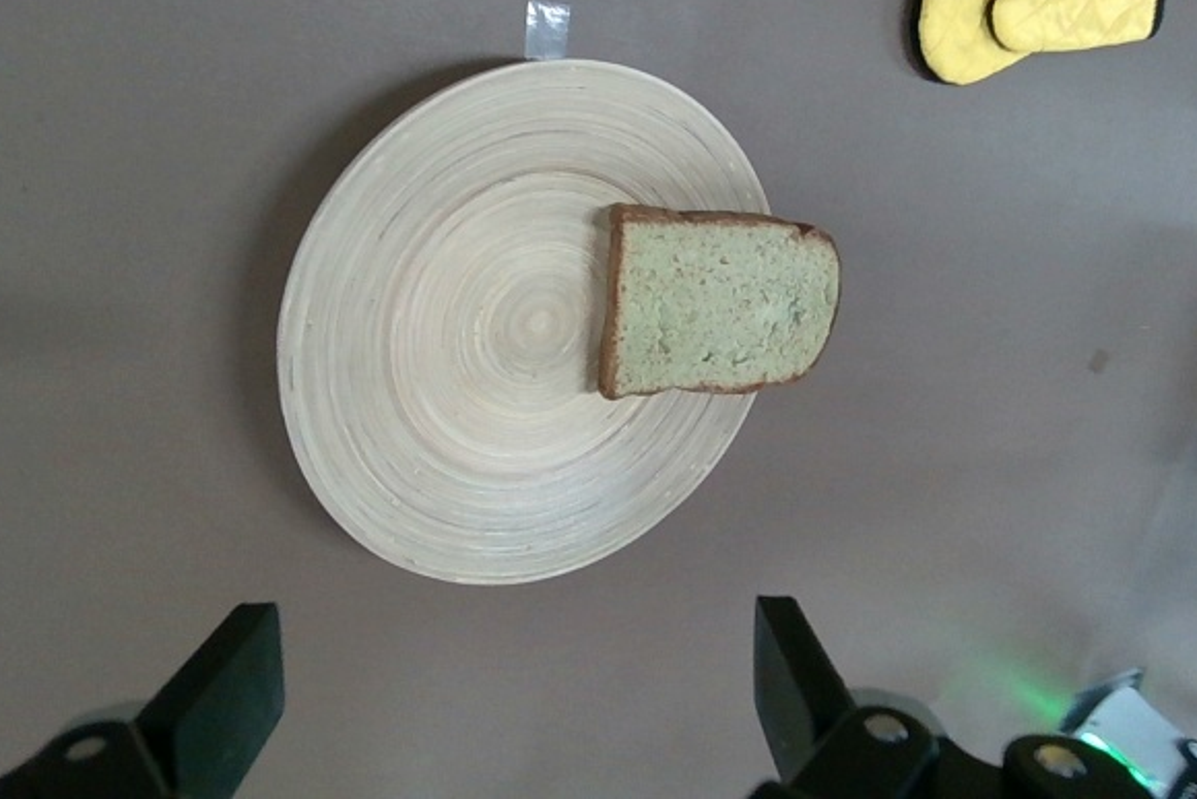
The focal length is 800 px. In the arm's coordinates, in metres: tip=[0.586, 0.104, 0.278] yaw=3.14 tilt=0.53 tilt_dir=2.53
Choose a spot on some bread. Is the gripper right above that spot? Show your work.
Bread: pixel (723, 298)
Where the gripper would land: (319, 276)
Offset right in the image ≈ 0.223 m
Offset up in the image ≈ -0.050 m
Image right, in the arm's axes = (cos(yaw), sin(yaw)) = (cos(3.14), sin(3.14)) = (-1.000, 0.002)
Image up, in the arm's axes = (-sin(yaw), cos(yaw)) = (-0.002, -1.000)
Move = offset right × image right + offset up × image up = 0.223 × (-1.000, 0.002) + (-0.050) × (-0.002, -1.000) = (-0.223, 0.050) m
New position = tip + move = (0.586, 0.104) + (-0.223, 0.050) = (0.363, 0.154) m
Length of the move = √((-0.223)² + 0.050²) = 0.229 m
Lined up (within 0.02 m)? 0.229 ≥ 0.02, so no
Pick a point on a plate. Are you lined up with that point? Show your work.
Plate: pixel (457, 438)
Where the gripper would land: (319, 276)
Offset right in the image ≈ 0.065 m
Offset up in the image ≈ -0.117 m
Image right, in the arm's axes = (cos(yaw), sin(yaw)) = (cos(3.14), sin(3.14)) = (-1.000, 0.002)
Image up, in the arm's axes = (-sin(yaw), cos(yaw)) = (-0.002, -1.000)
Move = offset right × image right + offset up × image up = 0.065 × (-1.000, 0.002) + (-0.117) × (-0.002, -1.000) = (-0.065, 0.117) m
New position = tip + move = (0.586, 0.104) + (-0.065, 0.117) = (0.521, 0.221) m
Length of the move = √((-0.065)² + 0.117²) = 0.134 m
Lined up (within 0.02 m)? 0.134 ≥ 0.02, so no
